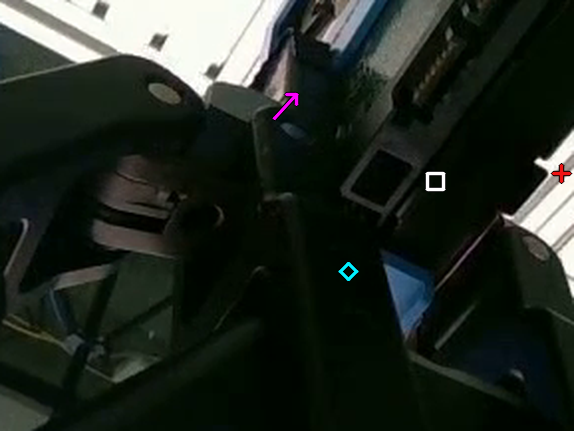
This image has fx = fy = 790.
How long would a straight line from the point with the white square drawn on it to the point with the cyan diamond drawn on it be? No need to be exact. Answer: 0.03m
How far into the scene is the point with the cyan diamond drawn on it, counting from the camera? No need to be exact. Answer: 0.09m
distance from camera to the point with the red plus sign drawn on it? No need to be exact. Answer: 0.54m
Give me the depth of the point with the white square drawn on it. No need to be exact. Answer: 0.12m
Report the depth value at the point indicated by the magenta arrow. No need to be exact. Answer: 0.14m
